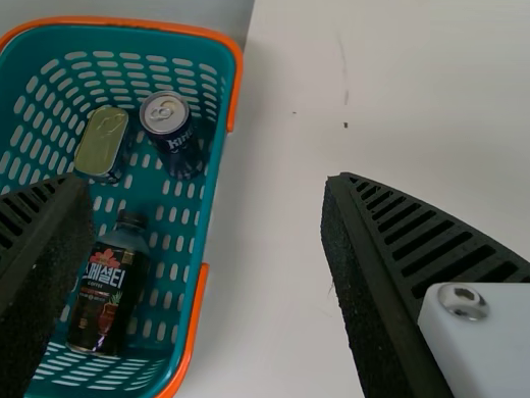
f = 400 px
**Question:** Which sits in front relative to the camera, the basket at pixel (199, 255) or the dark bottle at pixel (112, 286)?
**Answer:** the basket

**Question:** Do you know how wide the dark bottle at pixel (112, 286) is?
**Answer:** 7.1 cm

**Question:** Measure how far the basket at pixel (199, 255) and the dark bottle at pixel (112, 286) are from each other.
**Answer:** 18.0 cm

